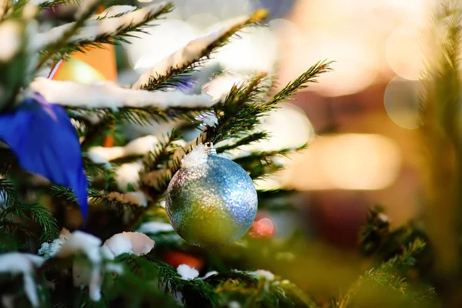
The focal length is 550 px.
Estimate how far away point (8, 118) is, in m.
0.372
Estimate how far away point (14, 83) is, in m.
0.364
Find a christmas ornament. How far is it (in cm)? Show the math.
Position in the image: (210, 199)
Edge pixels: (197, 145), (222, 244)
Apparent size = sqrt((222 - 197)**2 + (244 - 145)**2) = 102 px
Actual size ~ 8.2 cm
Distance = focal length * actual size / apparent size = 550 * 8.2 / 102 = 44.2 cm
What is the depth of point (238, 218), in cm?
44.6
